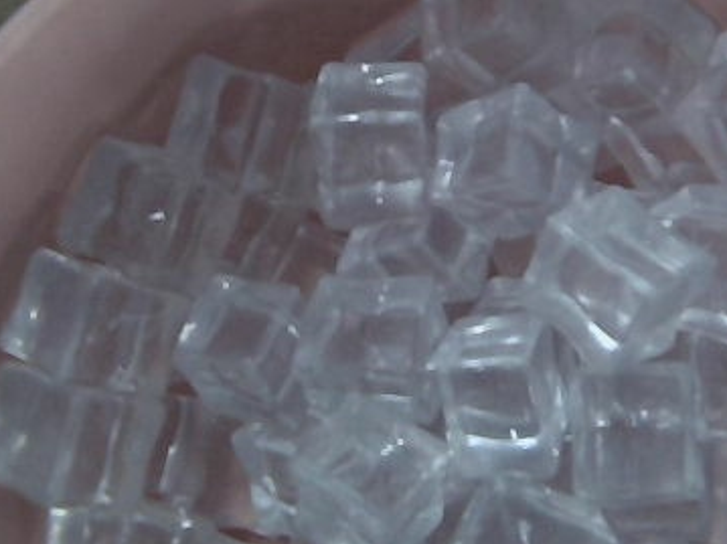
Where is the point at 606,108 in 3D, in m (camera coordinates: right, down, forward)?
(0.044, -0.030, 0.168)

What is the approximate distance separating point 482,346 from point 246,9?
0.074 metres

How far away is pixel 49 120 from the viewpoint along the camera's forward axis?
14.8 cm

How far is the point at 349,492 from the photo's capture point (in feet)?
0.570

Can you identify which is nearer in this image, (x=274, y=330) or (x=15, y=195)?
(x=15, y=195)

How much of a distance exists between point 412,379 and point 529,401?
22 mm

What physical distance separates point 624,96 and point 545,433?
6.3 centimetres

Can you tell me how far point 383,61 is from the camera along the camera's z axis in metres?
0.177

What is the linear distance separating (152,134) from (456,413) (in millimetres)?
75

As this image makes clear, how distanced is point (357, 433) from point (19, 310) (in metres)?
0.064

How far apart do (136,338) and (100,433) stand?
0.017 metres

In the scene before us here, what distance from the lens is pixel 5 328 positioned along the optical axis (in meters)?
0.166

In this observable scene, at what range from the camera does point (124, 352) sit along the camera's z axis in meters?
0.172

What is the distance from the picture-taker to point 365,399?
176 millimetres

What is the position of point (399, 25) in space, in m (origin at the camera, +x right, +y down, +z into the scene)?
(0.007, -0.047, 0.176)

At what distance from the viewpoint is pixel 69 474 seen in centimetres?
16.6

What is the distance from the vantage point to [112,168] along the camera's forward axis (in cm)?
16.9

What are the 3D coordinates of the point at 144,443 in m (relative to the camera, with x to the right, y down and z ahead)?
(-0.040, 0.031, 0.175)

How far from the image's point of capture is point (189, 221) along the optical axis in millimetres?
175
